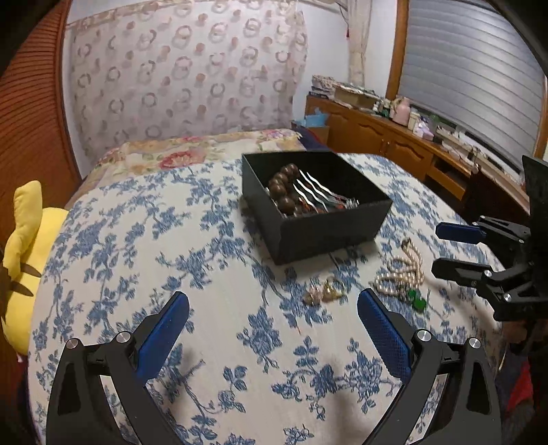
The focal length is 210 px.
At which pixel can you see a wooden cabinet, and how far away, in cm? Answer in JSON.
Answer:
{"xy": [393, 144], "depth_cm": 123.0}

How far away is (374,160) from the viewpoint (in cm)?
43.2

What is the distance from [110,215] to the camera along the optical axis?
221 mm

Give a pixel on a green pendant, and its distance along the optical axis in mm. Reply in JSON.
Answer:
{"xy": [419, 304], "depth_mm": 159}

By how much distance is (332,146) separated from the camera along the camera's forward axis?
6.022 ft

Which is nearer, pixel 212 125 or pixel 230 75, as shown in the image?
pixel 230 75

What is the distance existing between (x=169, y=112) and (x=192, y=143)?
0.83 m

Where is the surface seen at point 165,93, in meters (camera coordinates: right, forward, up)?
(-0.965, 1.397, 1.248)

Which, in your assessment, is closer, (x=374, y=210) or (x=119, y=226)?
(x=374, y=210)

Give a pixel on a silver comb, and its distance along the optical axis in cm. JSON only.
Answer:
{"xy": [315, 195], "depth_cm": 26.0}

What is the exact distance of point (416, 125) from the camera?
3.701 feet

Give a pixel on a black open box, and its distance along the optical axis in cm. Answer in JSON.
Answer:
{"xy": [328, 225], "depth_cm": 17.6}

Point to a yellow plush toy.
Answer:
(24, 253)

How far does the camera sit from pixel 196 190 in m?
0.27

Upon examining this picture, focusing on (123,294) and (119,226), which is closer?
(123,294)

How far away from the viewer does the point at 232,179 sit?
0.30 meters

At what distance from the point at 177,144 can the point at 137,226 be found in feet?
3.74

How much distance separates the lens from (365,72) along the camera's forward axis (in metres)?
1.55

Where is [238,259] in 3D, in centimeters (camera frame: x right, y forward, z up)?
(-3.3, 19.4, -2.5)

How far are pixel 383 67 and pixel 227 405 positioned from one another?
2.37 metres

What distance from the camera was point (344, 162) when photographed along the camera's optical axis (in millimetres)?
253

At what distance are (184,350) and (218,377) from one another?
1.25 inches
